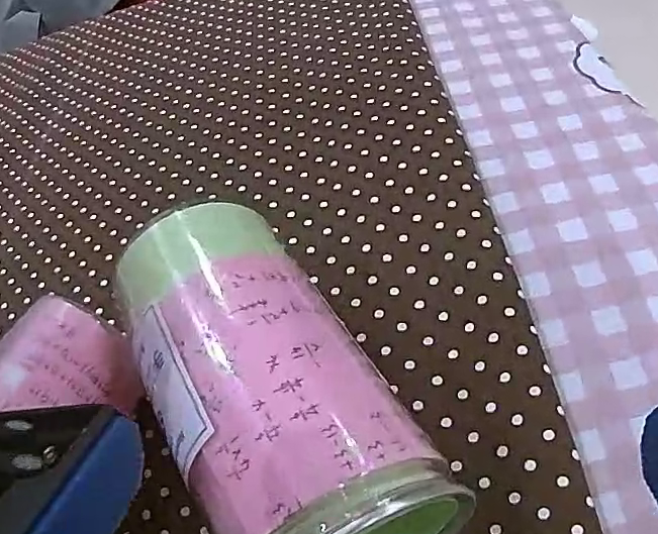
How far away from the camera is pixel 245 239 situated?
0.206m

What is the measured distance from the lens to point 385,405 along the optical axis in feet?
0.534

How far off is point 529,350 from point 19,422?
0.171 m

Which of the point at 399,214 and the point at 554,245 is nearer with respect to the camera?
the point at 554,245

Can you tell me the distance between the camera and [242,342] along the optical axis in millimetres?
174

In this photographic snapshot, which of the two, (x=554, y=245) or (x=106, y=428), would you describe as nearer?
(x=106, y=428)

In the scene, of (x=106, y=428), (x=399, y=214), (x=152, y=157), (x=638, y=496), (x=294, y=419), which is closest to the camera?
(x=106, y=428)

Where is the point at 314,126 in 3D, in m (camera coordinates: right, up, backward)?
(-0.008, 0.077, -0.338)

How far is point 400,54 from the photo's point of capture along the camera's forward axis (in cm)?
36.6

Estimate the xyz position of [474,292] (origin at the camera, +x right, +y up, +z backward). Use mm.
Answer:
(57, -10, -242)

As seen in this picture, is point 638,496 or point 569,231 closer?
point 638,496

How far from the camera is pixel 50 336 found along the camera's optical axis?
209 mm

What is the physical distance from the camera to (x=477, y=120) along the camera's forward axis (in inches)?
12.43

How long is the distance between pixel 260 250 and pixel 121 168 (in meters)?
0.192

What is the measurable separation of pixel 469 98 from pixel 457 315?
0.486 feet

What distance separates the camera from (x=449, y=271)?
9.91 inches

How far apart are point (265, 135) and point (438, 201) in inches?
4.59

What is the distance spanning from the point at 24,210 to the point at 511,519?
12.70 inches

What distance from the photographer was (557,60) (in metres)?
0.337

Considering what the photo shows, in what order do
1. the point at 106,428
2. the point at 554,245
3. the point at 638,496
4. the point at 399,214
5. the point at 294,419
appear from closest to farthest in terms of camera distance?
the point at 106,428, the point at 294,419, the point at 638,496, the point at 554,245, the point at 399,214

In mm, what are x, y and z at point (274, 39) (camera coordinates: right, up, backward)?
(-40, 159, -418)

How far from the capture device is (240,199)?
1.029ft

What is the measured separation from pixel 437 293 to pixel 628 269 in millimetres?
80
